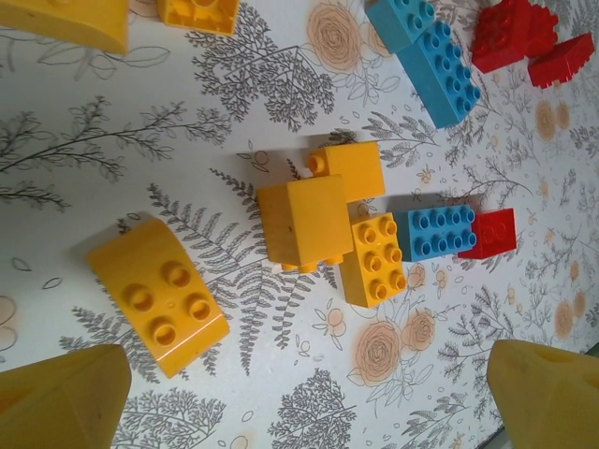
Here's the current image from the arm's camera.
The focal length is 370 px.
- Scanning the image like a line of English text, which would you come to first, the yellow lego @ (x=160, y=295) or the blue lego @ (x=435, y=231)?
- the yellow lego
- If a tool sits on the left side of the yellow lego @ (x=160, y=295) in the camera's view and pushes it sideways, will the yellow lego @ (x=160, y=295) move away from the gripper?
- no
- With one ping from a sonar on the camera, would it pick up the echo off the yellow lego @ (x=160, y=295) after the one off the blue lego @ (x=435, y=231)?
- no
